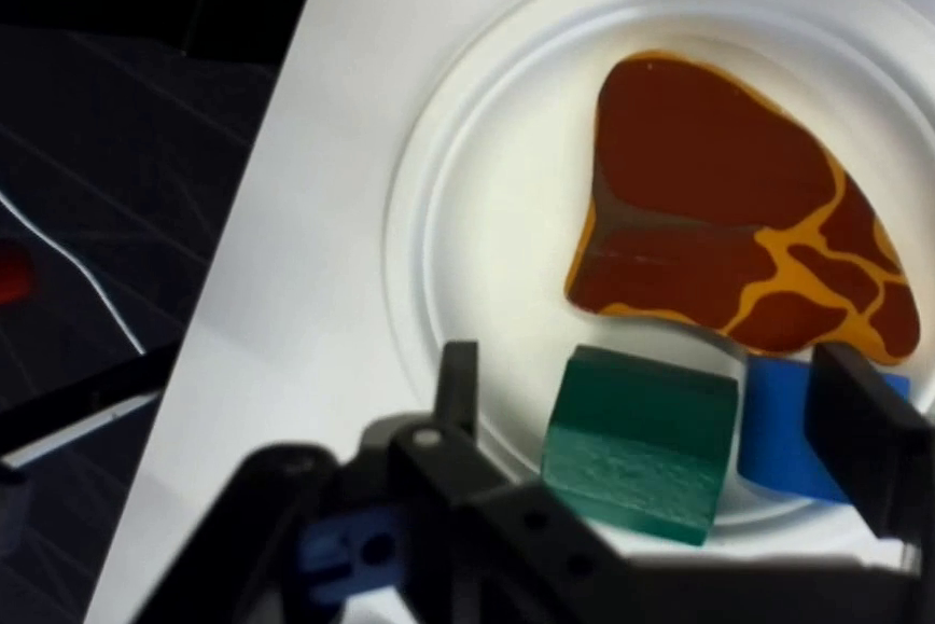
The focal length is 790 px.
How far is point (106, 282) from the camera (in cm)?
116.4
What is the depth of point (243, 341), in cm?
24.0
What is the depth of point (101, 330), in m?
1.185
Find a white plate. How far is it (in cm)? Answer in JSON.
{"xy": [501, 172], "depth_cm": 20.2}
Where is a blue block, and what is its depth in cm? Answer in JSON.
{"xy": [776, 430], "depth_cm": 18.2}
